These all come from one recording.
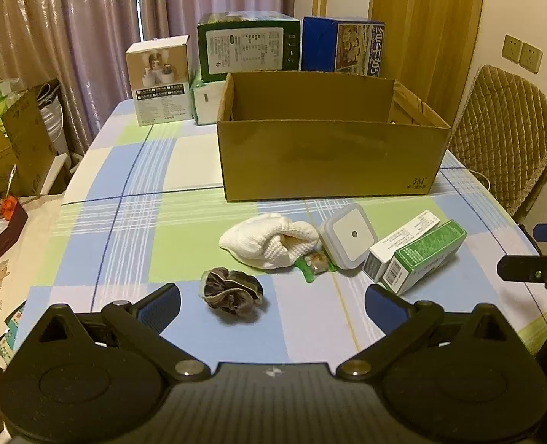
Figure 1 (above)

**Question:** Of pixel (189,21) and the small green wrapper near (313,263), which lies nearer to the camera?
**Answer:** the small green wrapper near (313,263)

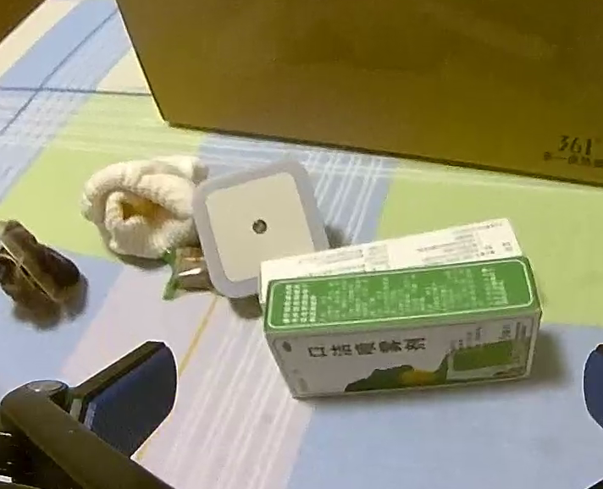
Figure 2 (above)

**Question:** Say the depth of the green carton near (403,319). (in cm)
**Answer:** 25.3 cm

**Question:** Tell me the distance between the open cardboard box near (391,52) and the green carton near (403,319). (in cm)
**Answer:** 16.1 cm

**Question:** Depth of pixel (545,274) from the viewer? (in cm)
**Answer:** 31.9 cm

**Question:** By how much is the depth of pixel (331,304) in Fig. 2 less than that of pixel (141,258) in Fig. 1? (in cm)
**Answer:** 6.9 cm

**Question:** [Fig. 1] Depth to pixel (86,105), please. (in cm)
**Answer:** 126.6 cm

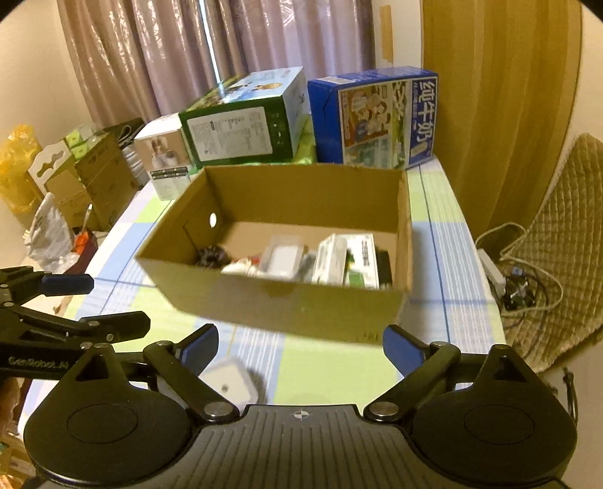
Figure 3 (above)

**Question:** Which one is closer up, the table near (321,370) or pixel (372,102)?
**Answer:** the table near (321,370)

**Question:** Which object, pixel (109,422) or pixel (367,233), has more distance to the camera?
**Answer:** pixel (367,233)

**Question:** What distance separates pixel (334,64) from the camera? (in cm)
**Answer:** 116.6 cm

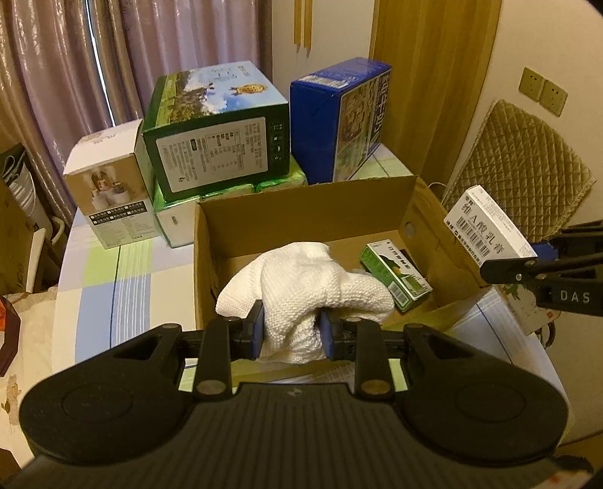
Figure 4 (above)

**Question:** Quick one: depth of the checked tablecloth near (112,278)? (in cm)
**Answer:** 40.9 cm

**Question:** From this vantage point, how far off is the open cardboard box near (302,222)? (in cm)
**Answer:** 42.2 cm

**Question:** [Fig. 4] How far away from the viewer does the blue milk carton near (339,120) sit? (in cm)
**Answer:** 41.5 cm

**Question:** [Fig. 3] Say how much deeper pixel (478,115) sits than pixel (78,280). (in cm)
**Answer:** 34.1 cm

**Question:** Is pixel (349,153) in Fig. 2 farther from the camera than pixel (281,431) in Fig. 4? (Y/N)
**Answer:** Y

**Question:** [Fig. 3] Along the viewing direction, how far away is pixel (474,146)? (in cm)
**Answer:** 60.3 cm

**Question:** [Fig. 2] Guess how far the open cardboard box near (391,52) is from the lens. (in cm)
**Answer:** 33.8 cm

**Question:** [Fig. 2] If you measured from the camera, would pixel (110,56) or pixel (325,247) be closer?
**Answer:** pixel (325,247)

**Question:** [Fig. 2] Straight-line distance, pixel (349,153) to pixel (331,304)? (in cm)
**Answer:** 17.5 cm

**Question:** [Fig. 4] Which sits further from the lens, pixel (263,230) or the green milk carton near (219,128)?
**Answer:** pixel (263,230)

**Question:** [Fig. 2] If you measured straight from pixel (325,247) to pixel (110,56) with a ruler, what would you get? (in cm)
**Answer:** 36.1 cm

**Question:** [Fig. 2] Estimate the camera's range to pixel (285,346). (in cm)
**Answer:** 26.7 cm

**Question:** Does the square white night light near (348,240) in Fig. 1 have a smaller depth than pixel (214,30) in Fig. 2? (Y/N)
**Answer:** Y

